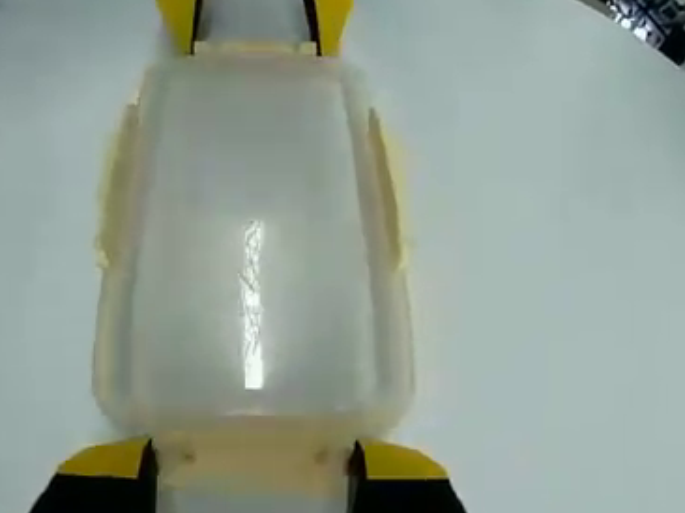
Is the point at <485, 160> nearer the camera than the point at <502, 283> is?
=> Nope.
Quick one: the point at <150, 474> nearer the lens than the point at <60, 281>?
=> Yep.
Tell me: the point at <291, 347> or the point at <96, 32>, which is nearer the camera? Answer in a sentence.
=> Looking at the point at <291, 347> and the point at <96, 32>, what sits nearer the lens is the point at <291, 347>.
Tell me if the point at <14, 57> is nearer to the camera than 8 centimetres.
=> Nope.
